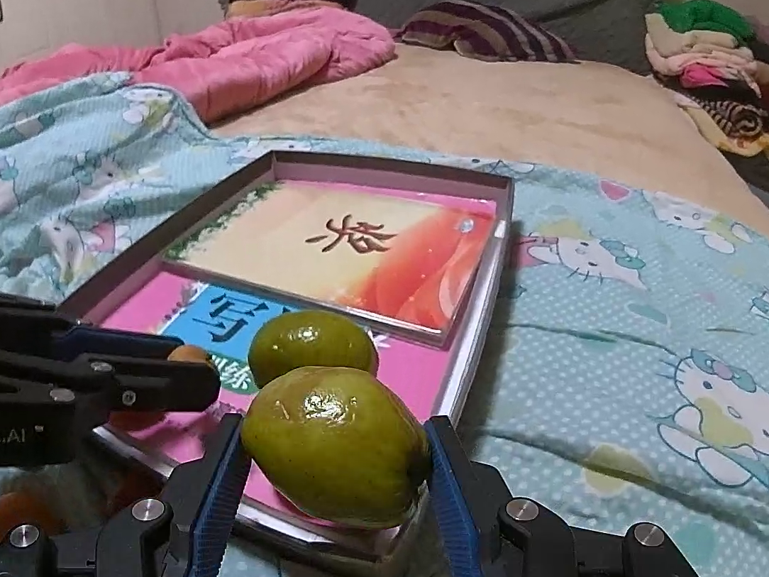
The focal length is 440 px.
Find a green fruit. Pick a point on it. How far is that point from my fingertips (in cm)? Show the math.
Where the fingertips would meet: at (344, 433), depth ~ 12.9 cm
Green fruit: at (330, 436), depth ~ 9.5 cm
Forward = object depth - fingertip depth = 9.5 - 12.9 = -3.4 cm
Right of the fingertips ~ -0.3 cm
Down from the fingertips ~ -0.9 cm
Straight-line distance = sqrt(forward**2 + right**2 + down**2) = sqrt((-3.4)**2 + (-0.3)**2 + (-0.9)**2) = 3.5 cm
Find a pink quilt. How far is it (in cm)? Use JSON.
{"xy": [228, 67], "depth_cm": 64.2}
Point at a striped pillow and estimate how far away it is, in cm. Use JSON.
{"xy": [484, 33], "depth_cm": 113.3}
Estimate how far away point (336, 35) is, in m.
1.064
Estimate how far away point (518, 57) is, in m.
1.126
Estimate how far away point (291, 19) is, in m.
1.201
